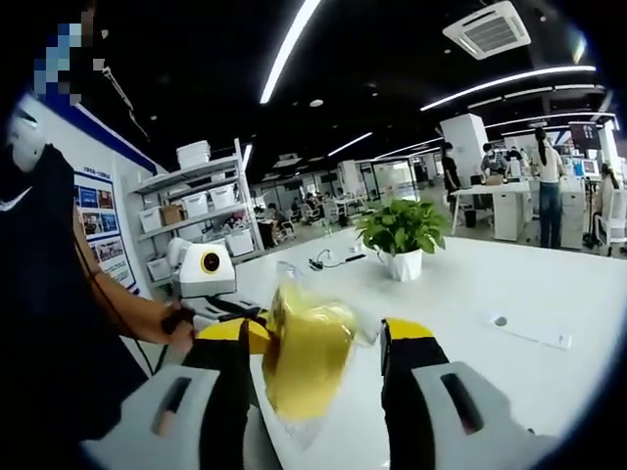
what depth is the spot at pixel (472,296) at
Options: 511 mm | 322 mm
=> 511 mm
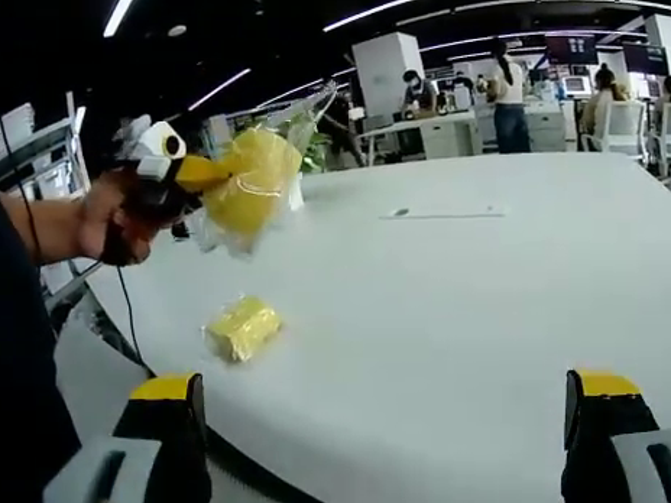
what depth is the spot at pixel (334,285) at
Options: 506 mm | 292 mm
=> 506 mm
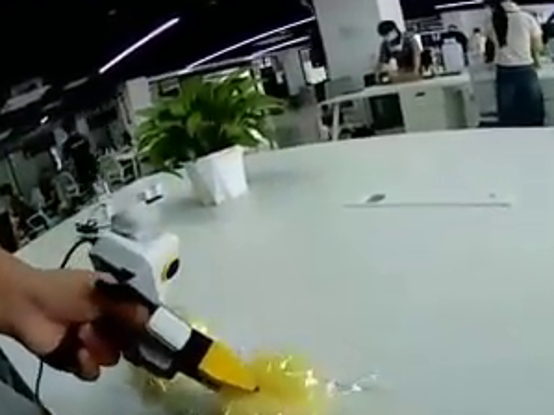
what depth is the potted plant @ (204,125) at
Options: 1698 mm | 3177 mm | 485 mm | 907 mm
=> 907 mm
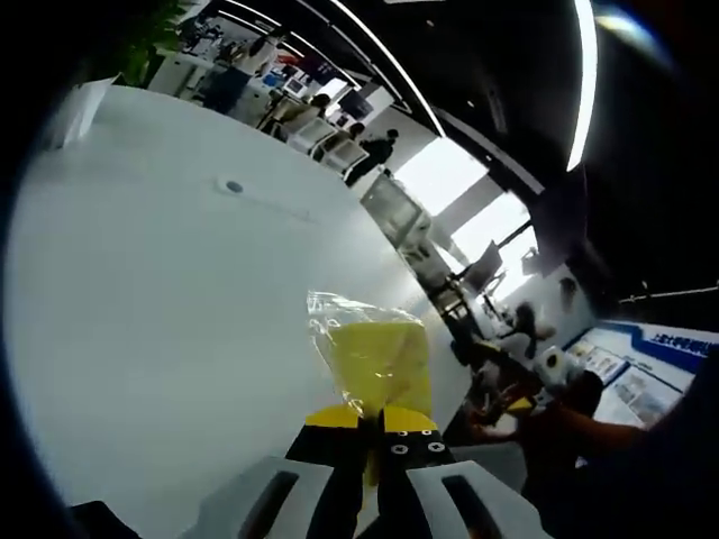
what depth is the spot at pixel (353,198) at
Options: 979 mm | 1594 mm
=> 979 mm
